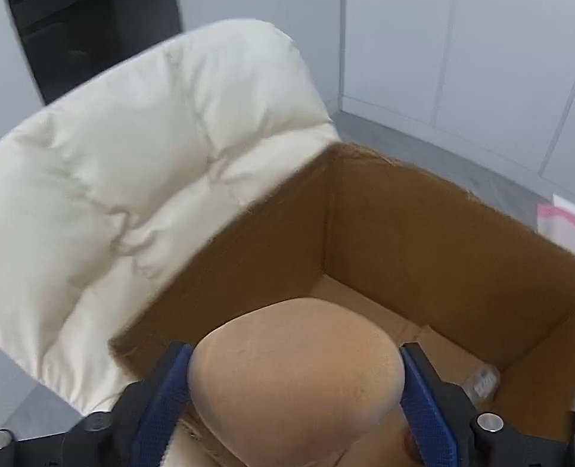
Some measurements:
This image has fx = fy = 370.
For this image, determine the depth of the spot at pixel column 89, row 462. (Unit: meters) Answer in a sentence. The spot at pixel column 89, row 462 is at a depth of 0.054 m.
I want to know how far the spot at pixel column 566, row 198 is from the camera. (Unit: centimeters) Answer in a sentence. From where the picture was taken, the spot at pixel column 566, row 198 is about 109.0 cm away.
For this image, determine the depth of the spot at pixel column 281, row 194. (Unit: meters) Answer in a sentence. Seen from the camera, the spot at pixel column 281, row 194 lies at a depth of 0.310 m.
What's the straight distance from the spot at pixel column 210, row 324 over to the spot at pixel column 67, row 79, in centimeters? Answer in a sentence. From the spot at pixel column 210, row 324 to the spot at pixel column 67, row 79 it is 60.2 cm.
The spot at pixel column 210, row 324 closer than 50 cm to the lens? yes
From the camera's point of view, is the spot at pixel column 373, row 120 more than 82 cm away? yes
